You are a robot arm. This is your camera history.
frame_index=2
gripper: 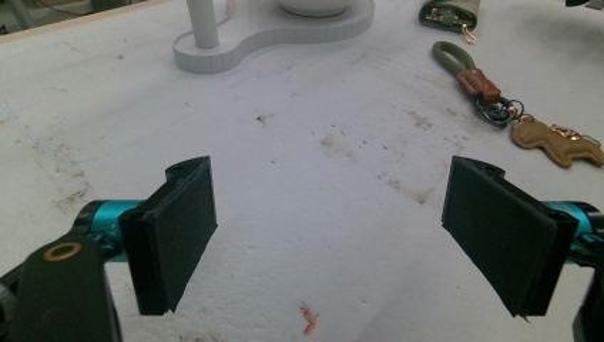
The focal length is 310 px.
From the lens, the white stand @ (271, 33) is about 12 inches away.
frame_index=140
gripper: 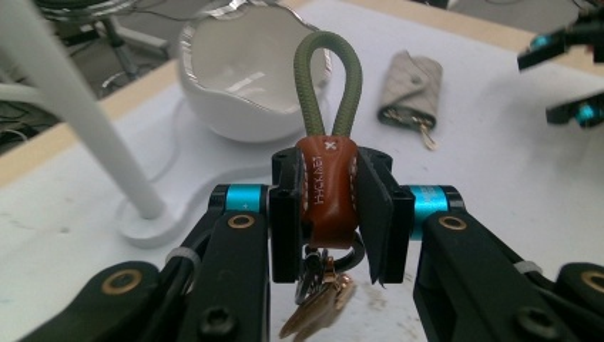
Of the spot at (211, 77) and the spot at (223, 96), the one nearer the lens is the spot at (223, 96).
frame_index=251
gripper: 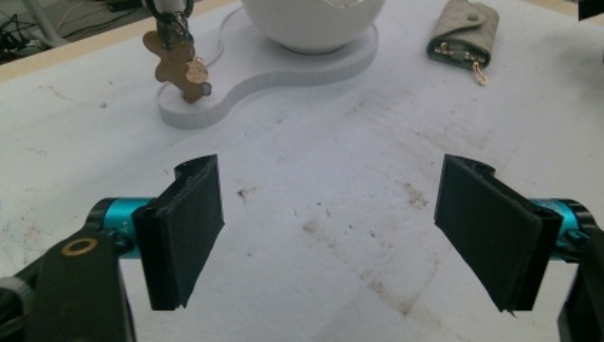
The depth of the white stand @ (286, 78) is 11 inches.
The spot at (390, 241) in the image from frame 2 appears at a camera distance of 6 inches.
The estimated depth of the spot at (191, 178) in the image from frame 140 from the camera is 11 inches.
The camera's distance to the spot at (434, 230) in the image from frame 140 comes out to 3 inches.
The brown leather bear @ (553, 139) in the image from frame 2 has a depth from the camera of 8 inches.
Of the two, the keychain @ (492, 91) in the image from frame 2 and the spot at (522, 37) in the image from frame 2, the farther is the spot at (522, 37) in the image from frame 2.
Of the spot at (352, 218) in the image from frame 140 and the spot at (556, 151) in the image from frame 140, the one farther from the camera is the spot at (556, 151) in the image from frame 140.
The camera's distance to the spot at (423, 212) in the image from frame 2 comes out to 7 inches.
